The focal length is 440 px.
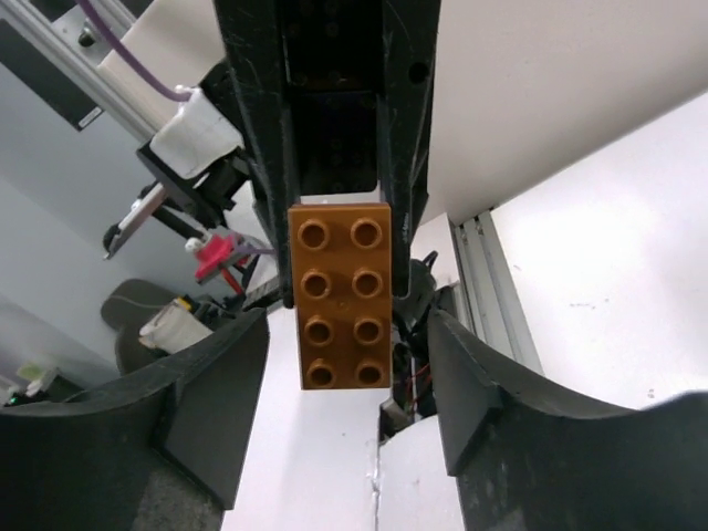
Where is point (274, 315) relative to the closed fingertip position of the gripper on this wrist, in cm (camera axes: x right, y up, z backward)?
(-19.1, -9.9, -81.4)

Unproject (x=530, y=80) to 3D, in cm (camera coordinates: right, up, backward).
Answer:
(25.2, 27.5, -65.0)

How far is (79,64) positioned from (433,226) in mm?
658

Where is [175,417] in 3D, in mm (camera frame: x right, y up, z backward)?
(-33, -28, -77)

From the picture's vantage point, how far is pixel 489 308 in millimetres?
585

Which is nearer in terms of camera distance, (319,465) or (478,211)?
(319,465)

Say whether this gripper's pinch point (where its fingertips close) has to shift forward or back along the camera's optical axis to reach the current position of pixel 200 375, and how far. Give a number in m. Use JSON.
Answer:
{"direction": "back", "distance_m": 0.061}

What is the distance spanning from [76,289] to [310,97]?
2726 millimetres

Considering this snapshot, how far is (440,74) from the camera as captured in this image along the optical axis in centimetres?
65.6

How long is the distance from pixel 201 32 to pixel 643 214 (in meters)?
0.641

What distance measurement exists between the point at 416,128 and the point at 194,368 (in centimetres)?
11.3

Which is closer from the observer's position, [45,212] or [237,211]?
[237,211]

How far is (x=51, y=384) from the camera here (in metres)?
2.282

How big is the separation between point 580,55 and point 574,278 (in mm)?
344

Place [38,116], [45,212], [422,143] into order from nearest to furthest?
[422,143] → [38,116] → [45,212]

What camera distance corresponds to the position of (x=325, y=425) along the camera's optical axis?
0.621 m

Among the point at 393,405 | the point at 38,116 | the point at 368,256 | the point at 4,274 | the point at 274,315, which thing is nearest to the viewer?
the point at 368,256

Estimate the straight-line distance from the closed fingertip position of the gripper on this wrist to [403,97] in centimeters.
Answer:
8.2

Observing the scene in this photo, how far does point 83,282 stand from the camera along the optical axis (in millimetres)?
2429

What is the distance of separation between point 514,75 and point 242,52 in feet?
1.966

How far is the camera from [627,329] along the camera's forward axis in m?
0.433

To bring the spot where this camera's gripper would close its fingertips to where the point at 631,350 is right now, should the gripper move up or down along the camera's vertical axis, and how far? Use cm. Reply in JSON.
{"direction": "down", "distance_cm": 6.6}

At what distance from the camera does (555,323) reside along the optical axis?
0.493m

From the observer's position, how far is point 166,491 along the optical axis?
74 millimetres

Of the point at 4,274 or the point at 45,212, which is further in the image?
the point at 45,212

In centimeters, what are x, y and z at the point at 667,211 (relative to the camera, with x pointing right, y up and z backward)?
(35.1, 5.8, -49.6)

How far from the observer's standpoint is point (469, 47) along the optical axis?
0.630m
